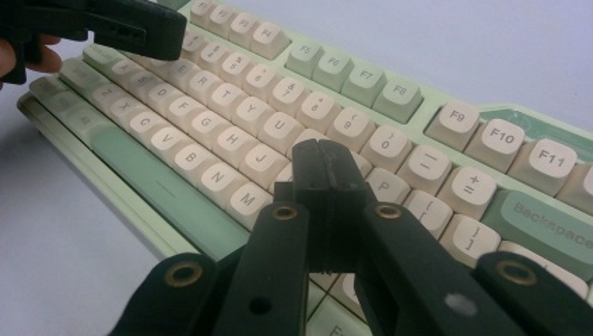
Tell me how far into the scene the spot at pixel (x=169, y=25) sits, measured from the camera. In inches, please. Around 5.9 inches.
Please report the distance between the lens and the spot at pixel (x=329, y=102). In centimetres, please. It's roughly 14.6 centimetres from the lens.
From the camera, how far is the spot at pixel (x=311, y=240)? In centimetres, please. About 7.9 centimetres from the camera.
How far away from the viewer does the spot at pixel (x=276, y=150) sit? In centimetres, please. Roughly 14.7 centimetres from the viewpoint.
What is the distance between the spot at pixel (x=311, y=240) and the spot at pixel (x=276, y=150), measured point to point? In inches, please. Roughly 2.9 inches.
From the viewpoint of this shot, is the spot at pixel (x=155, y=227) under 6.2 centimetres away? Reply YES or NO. NO
